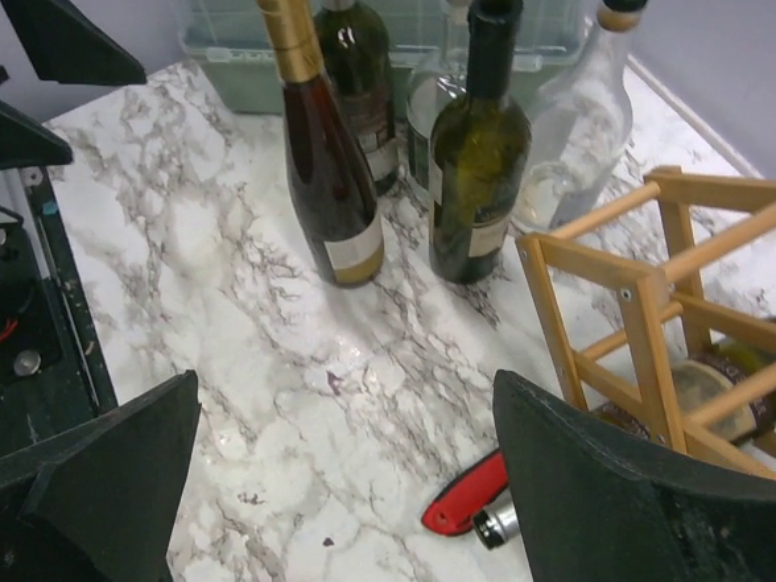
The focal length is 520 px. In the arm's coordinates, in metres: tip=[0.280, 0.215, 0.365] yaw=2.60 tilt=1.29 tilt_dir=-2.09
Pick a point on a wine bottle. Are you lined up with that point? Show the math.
Wine bottle: pixel (329, 180)
Spot straight below the gripper: (392, 496)
Error right in the image ≈ -0.034 m
Error up in the image ≈ 0.212 m
Image right, in the arm's axes = (cos(yaw), sin(yaw)) = (cos(2.60), sin(2.60)) = (-0.857, 0.516)
Image up, in the arm's axes = (-sin(yaw), cos(yaw)) = (-0.516, -0.857)
Move = error right × image right + error up × image up = -0.034 × (-0.857, 0.516) + 0.212 × (-0.516, -0.857) = (-0.080, -0.199) m
New position = tip + move = (0.280, 0.215) + (-0.080, -0.199) = (0.200, 0.016) m
Length of the move = √((-0.080)² + (-0.199)²) = 0.214 m
Lined up (within 0.02 m)? 0.214 ≥ 0.02, so no
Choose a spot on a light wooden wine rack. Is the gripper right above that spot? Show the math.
Light wooden wine rack: pixel (648, 302)
Spot straight below the gripper: (392, 496)
Error right in the image ≈ 0.145 m
Error up in the image ≈ 0.071 m
Image right, in the arm's axes = (cos(yaw), sin(yaw)) = (cos(2.60), sin(2.60)) = (-0.857, 0.516)
Image up, in the arm's axes = (-sin(yaw), cos(yaw)) = (-0.516, -0.857)
Move = error right × image right + error up × image up = 0.145 × (-0.857, 0.516) + 0.071 × (-0.516, -0.857) = (-0.161, 0.014) m
New position = tip + move = (0.280, 0.215) + (-0.161, 0.014) = (0.119, 0.229) m
Length of the move = √((-0.161)² + 0.014²) = 0.162 m
Lined up (within 0.02 m)? 0.162 ≥ 0.02, so no
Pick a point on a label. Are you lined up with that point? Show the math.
Label: pixel (355, 259)
Spot straight below the gripper: (392, 496)
Error right in the image ≈ -0.026 m
Error up in the image ≈ 0.207 m
Image right, in the arm's axes = (cos(yaw), sin(yaw)) = (cos(2.60), sin(2.60)) = (-0.857, 0.516)
Image up, in the arm's axes = (-sin(yaw), cos(yaw)) = (-0.516, -0.857)
Move = error right × image right + error up × image up = -0.026 × (-0.857, 0.516) + 0.207 × (-0.516, -0.857) = (-0.085, -0.191) m
New position = tip + move = (0.280, 0.215) + (-0.085, -0.191) = (0.195, 0.024) m
Length of the move = √((-0.085)² + (-0.191)²) = 0.209 m
Lined up (within 0.02 m)? 0.209 ≥ 0.02, so no
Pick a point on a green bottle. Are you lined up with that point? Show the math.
Green bottle: pixel (353, 34)
Spot straight below the gripper: (392, 496)
Error right in the image ≈ -0.013 m
Error up in the image ≈ 0.333 m
Image right, in the arm's axes = (cos(yaw), sin(yaw)) = (cos(2.60), sin(2.60)) = (-0.857, 0.516)
Image up, in the arm's axes = (-sin(yaw), cos(yaw)) = (-0.516, -0.857)
Move = error right × image right + error up × image up = -0.013 × (-0.857, 0.516) + 0.333 × (-0.516, -0.857) = (-0.161, -0.292) m
New position = tip + move = (0.280, 0.215) + (-0.161, -0.292) = (0.119, -0.077) m
Length of the move = √((-0.161)² + (-0.292)²) = 0.333 m
Lined up (within 0.02 m)? 0.333 ≥ 0.02, so no
